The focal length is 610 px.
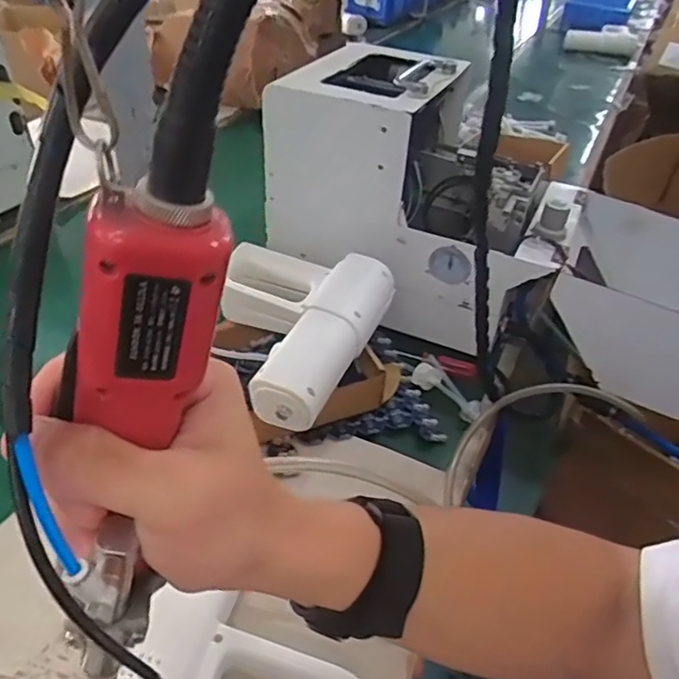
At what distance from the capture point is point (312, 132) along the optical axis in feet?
2.13

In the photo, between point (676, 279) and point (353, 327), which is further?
point (676, 279)

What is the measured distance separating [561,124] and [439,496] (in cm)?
118.1

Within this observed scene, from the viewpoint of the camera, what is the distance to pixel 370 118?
0.61m

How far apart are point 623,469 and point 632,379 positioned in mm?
231

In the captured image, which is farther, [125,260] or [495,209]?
[495,209]

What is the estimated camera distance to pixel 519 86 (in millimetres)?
1683

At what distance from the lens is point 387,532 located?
0.925 feet

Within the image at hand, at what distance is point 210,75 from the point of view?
6.13 inches

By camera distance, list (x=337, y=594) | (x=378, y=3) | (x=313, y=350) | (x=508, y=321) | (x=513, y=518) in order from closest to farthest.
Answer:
1. (x=337, y=594)
2. (x=513, y=518)
3. (x=313, y=350)
4. (x=508, y=321)
5. (x=378, y=3)

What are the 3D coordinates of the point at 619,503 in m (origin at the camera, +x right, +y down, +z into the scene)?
(0.377, 0.220, 0.824)

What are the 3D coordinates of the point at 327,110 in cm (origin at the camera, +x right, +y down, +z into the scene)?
(-1.2, -23.6, 62.9)

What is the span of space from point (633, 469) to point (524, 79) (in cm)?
132.9

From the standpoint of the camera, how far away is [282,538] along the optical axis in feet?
0.77

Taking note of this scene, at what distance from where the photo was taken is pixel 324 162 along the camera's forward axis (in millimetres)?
665

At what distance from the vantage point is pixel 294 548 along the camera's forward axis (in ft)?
0.79

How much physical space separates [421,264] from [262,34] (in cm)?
83.7

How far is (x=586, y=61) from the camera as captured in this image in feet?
6.96

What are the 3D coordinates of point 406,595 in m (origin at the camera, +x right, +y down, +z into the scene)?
(0.031, 0.118, 0.282)

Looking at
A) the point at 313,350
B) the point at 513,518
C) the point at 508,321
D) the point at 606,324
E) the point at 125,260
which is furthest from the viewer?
the point at 508,321

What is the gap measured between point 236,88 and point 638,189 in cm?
116.8

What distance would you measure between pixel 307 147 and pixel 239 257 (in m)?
0.14

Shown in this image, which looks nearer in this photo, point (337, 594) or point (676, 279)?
point (337, 594)
